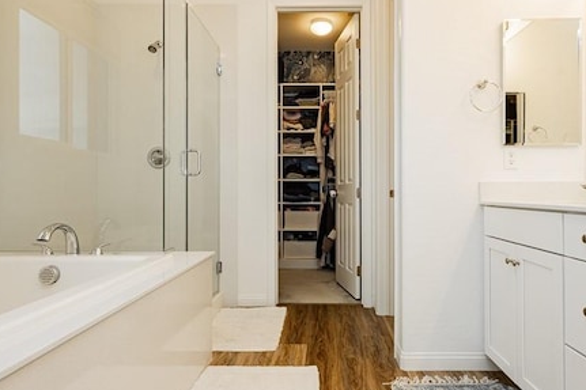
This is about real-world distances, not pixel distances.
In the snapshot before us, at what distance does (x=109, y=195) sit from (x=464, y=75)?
7.21 ft

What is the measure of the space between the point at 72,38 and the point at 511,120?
2583 mm

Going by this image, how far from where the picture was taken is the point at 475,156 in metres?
1.99

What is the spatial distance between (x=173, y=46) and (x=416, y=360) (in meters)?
2.33

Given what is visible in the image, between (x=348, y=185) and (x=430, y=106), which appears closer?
(x=430, y=106)

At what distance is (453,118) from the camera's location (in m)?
1.99

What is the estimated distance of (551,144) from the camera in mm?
1996

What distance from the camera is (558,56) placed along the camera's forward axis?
199cm

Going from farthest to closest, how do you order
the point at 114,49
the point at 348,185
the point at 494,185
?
the point at 348,185 → the point at 114,49 → the point at 494,185

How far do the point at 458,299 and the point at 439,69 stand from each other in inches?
45.1

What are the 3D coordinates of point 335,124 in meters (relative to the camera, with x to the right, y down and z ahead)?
(0.43, -0.71, 4.06)

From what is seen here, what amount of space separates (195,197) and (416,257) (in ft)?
5.07

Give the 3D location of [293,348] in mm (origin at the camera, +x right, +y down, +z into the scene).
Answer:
(6, 856, 2297)

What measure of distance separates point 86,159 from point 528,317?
8.34 feet

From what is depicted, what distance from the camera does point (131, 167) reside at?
2.64 metres

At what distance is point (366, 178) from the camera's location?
118 inches

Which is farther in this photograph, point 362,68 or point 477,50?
point 362,68

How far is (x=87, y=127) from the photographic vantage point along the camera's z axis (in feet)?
8.62

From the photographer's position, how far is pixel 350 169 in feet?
10.9

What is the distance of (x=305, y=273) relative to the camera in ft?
14.5

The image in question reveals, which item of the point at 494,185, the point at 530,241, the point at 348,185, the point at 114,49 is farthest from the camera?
the point at 348,185

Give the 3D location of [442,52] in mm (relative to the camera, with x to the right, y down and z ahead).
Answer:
(754, -717, 1994)

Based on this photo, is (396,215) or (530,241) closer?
(530,241)
